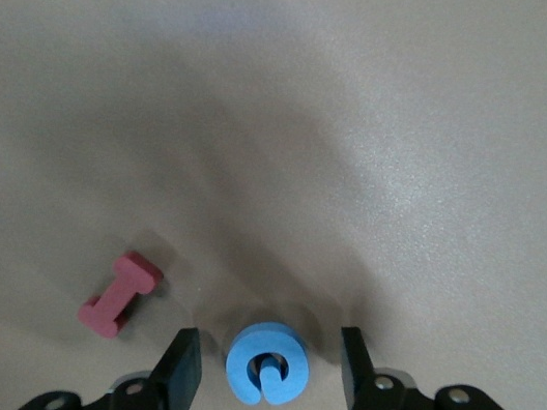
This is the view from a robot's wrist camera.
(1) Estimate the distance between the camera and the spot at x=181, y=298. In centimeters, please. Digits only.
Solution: 15.4
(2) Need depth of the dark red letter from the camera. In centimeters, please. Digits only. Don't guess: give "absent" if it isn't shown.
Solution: 14.7
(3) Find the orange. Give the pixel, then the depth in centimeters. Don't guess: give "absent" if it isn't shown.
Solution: absent
